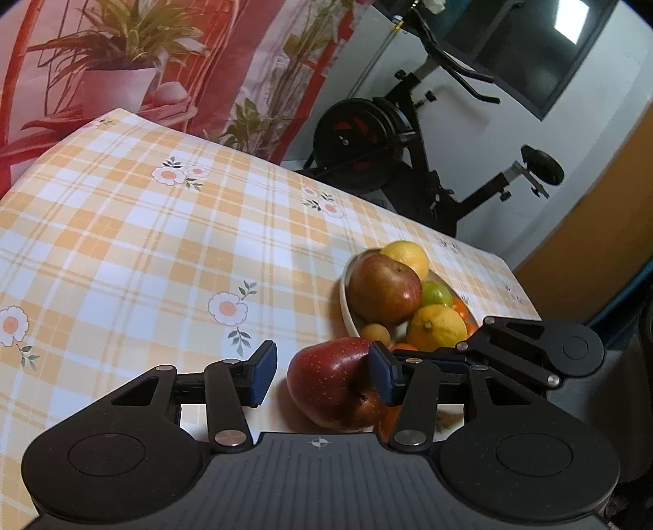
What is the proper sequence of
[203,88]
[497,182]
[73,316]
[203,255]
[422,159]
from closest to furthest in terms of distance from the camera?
[73,316] → [203,255] → [203,88] → [497,182] → [422,159]

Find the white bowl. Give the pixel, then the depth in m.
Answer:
[348, 316], 0.240 m

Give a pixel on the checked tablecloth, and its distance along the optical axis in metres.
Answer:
(135,245), 0.214 metres

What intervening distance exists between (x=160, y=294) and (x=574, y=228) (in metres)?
1.041

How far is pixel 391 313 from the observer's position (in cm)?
24.5

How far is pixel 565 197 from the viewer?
1074mm

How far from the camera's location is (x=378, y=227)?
1.429 ft

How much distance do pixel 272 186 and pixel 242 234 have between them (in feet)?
0.387

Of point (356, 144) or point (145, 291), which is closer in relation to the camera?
point (145, 291)

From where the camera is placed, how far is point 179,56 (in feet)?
1.267

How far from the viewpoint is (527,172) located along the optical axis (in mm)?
956

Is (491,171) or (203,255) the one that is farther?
(491,171)

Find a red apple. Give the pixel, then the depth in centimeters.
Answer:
[327,379], 15.1 centimeters

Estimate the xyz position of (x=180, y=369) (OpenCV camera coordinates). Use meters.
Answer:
(-0.088, 0.059, 0.172)

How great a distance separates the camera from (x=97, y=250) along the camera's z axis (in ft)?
0.625

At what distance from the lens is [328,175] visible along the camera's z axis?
4.831 feet

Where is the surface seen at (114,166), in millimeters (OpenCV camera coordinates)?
(-222, -119, 259)

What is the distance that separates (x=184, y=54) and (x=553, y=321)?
61.9 cm

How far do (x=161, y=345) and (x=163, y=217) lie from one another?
0.421ft

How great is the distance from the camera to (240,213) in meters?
0.307
